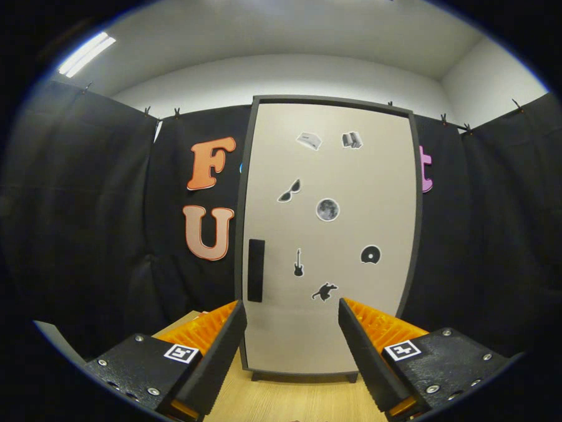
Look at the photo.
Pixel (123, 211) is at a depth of 0.85 meters.
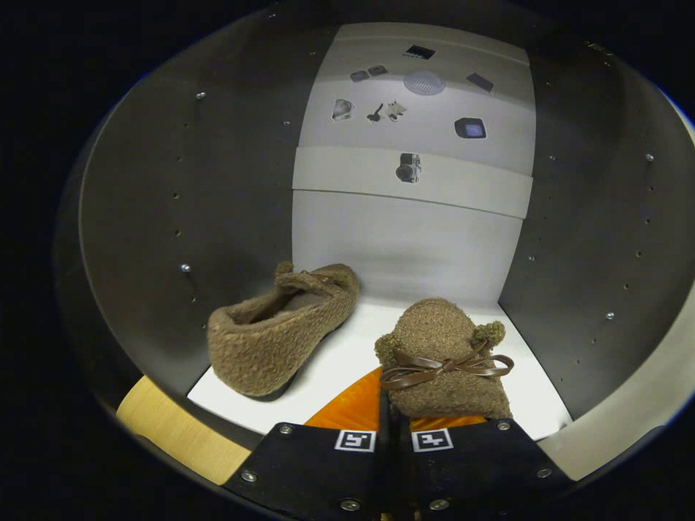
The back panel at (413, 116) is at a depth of 0.26 meters.
